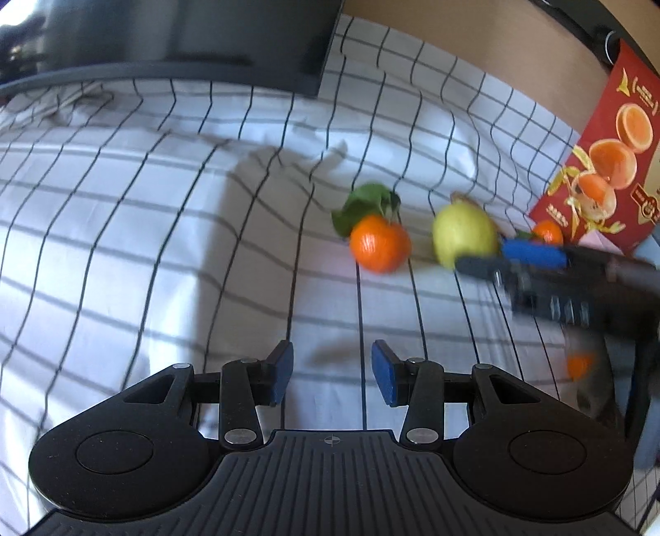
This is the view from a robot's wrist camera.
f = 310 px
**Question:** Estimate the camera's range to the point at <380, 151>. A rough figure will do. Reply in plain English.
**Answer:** The distance from the camera to the point at <380, 151> is 12 in.

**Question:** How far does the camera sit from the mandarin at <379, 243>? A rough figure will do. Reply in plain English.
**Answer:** From the lens, the mandarin at <379, 243> is about 9 in away.

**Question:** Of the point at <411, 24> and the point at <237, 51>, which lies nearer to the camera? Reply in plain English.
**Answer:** Comparing the point at <411, 24> and the point at <237, 51>, the smaller distance from the camera belongs to the point at <237, 51>.

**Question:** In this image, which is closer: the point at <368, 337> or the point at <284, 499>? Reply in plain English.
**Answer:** In this photo, of the point at <368, 337> and the point at <284, 499>, the one closer to the camera is the point at <284, 499>.

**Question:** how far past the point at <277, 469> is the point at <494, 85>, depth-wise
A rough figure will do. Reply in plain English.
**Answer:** The depth of the point at <494, 85> minus the depth of the point at <277, 469> comes out to 11 in.

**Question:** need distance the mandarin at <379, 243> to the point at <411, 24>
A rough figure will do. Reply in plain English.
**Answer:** Going straight from the mandarin at <379, 243> to the point at <411, 24> covers 11 in.

